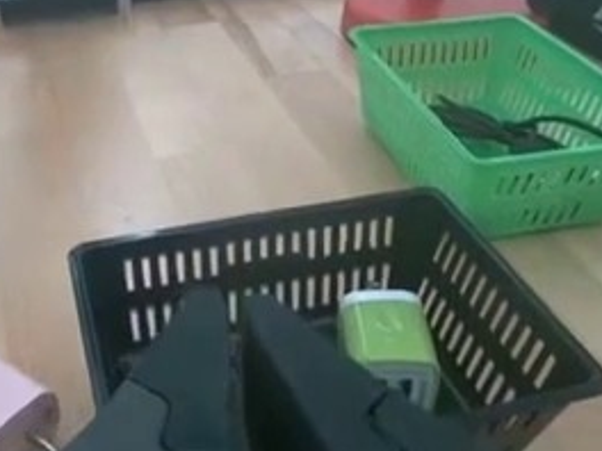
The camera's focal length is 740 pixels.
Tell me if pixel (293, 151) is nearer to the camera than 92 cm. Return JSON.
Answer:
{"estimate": true}
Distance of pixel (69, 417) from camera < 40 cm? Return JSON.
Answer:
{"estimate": true}
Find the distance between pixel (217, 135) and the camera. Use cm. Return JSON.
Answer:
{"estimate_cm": 45.1}
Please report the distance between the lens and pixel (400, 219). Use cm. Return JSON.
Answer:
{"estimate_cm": 32.1}
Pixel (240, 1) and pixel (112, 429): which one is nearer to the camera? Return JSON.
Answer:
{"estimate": "pixel (112, 429)"}
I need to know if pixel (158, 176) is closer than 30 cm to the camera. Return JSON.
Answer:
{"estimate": false}
